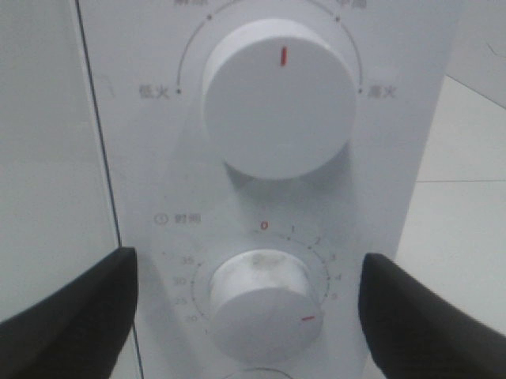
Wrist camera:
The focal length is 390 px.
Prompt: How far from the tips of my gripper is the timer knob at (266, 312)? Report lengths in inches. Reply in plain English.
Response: Measured at the fingertips, my distance to the timer knob at (266, 312) is 0.5 in.

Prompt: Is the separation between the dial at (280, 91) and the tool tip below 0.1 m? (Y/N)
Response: Y

